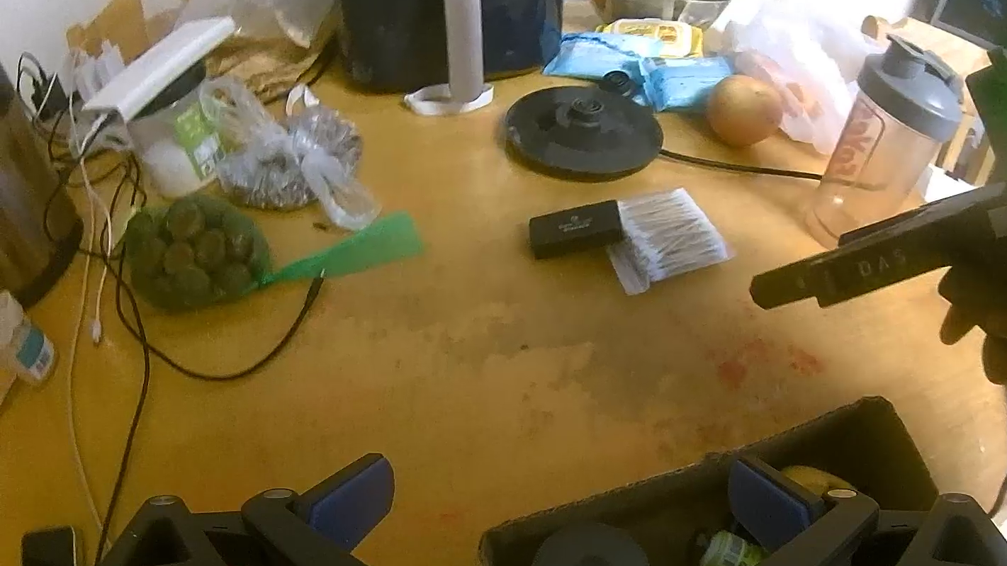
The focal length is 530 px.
Suppose the round fruit at <745, 108> gets nudged to the left in the picture; would it end up more centred? Answer in JSON. Answer: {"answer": "yes"}
Where, left or right, would the round fruit at <745, 108> be in a left-right mirrored copy of the picture? Answer in JSON. Answer: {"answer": "left"}
